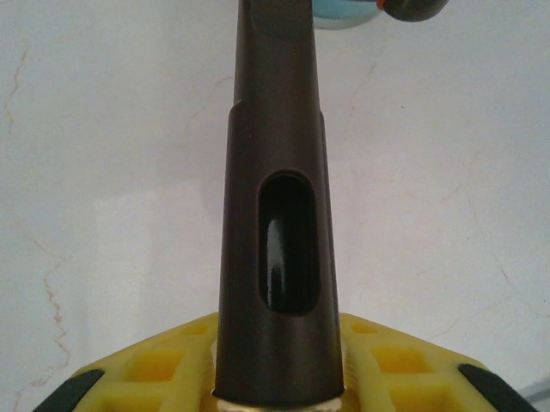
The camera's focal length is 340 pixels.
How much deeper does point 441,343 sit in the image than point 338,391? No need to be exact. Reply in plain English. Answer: 296mm farther.
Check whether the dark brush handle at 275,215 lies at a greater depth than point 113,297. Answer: no
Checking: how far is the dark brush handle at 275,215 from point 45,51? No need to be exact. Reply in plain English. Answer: About 422mm apart.
